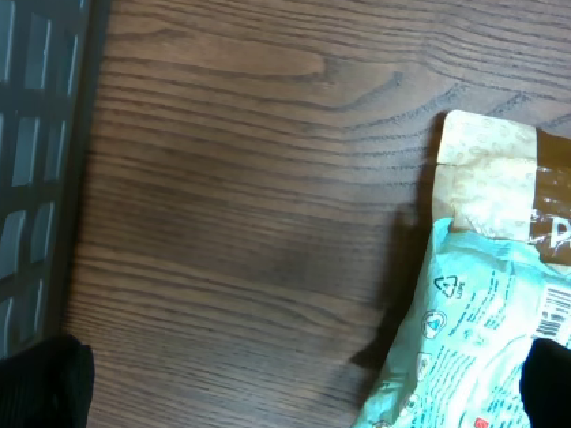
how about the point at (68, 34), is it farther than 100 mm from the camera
yes
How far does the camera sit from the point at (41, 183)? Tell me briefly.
186 mm, roughly.
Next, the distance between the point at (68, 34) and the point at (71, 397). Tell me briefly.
Approximately 148 mm.
